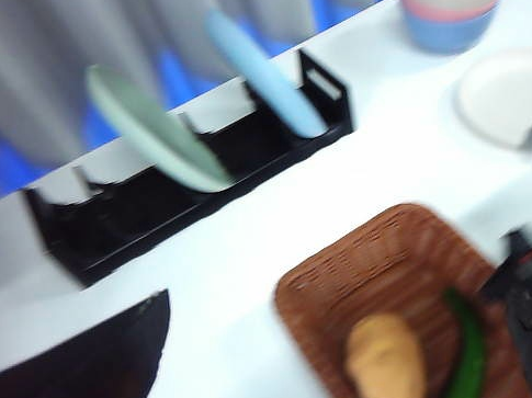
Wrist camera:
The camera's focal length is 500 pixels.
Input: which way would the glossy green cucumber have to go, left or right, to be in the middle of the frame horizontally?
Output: Left.
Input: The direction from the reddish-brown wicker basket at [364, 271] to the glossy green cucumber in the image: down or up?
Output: Down.
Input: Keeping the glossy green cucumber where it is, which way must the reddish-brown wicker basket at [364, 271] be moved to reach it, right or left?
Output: Right.
